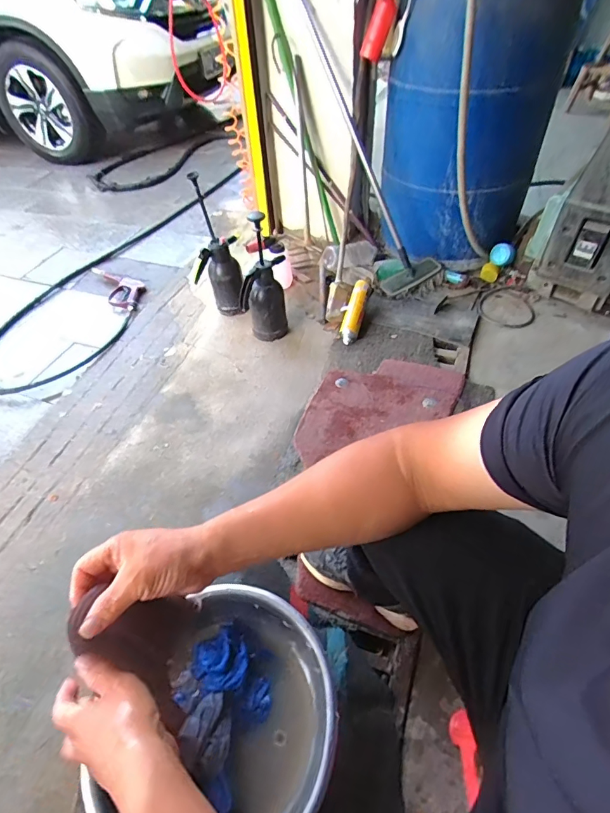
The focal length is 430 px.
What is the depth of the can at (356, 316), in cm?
154.8
